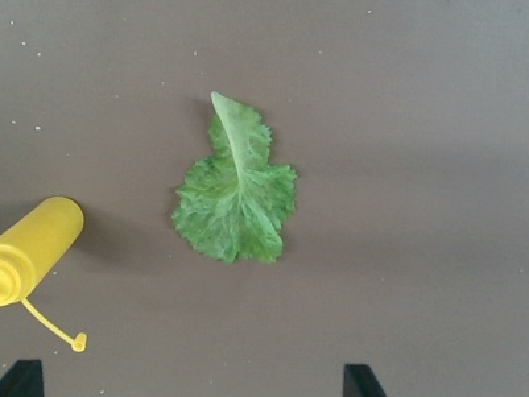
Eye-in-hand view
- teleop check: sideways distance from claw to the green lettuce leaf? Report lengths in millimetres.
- 17 millimetres to the right
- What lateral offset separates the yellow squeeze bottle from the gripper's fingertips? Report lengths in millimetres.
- 146 millimetres to the left
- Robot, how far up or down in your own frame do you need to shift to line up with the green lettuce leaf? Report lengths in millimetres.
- 16 millimetres up
